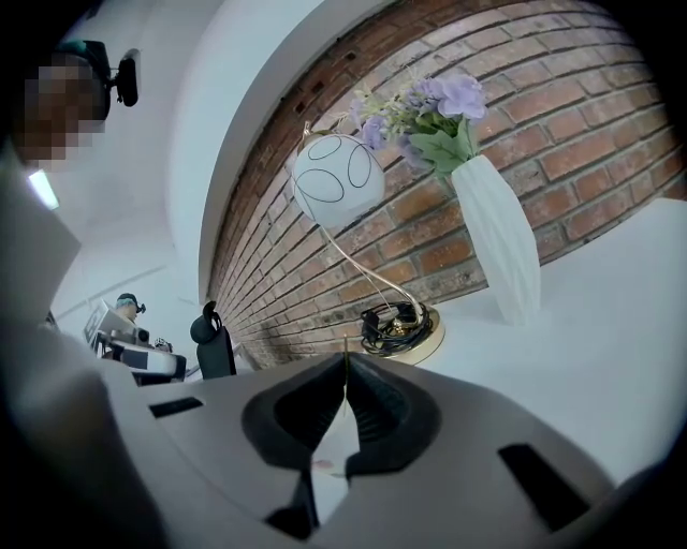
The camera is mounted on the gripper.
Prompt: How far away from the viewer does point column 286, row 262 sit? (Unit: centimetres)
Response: Approx. 57.2 cm.

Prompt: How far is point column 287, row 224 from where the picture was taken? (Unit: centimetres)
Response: Approx. 50.4 cm.

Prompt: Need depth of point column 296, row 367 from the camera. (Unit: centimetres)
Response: Approx. 7.6 cm.

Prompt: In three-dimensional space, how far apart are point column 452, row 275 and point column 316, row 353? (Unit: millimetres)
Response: Approx. 639 mm.

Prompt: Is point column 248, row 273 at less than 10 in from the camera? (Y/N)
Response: N.

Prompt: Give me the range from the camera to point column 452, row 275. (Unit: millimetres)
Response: Approx. 299 mm.

